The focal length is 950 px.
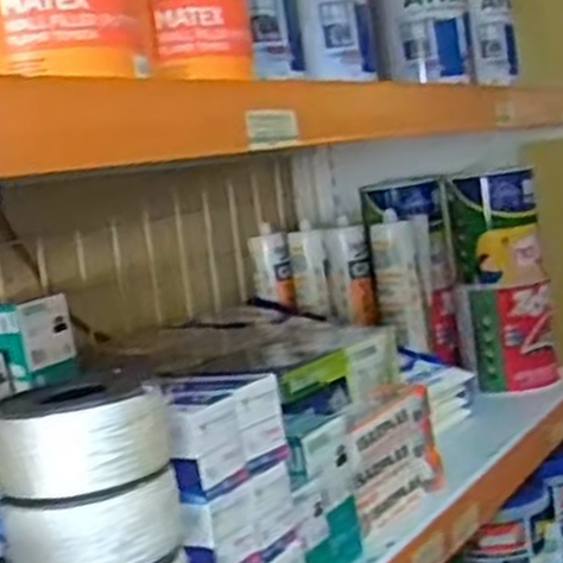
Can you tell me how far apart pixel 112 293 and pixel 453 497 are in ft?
1.390

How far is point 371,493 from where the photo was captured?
0.708 metres

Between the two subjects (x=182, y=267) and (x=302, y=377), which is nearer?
(x=302, y=377)

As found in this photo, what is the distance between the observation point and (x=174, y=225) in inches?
43.35

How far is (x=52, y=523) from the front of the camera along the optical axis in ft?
1.478

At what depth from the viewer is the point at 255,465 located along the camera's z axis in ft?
1.819

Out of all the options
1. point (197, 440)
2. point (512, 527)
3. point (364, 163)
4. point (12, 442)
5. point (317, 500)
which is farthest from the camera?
point (364, 163)

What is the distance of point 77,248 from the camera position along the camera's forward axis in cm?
96.8

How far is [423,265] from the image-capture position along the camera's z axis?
1110 millimetres

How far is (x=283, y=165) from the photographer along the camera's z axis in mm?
1333

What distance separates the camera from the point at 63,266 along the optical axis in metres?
0.950

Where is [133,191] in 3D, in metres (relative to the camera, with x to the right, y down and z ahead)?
(-0.163, -0.098, 1.043)

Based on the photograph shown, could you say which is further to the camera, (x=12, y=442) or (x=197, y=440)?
(x=197, y=440)

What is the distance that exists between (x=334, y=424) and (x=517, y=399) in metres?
0.423

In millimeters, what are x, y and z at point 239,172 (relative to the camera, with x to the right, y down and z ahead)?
(-55, -140, 1229)

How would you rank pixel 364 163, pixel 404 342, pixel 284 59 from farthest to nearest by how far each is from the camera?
pixel 364 163 > pixel 404 342 > pixel 284 59

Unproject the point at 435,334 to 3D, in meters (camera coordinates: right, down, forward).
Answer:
(0.190, 0.066, 1.187)

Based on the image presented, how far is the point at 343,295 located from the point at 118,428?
27.45 inches

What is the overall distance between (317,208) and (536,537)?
56.4 cm

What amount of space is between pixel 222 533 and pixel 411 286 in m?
0.615

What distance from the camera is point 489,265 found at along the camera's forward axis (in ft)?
3.678

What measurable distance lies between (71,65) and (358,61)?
0.352 metres

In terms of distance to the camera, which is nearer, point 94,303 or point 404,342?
point 94,303
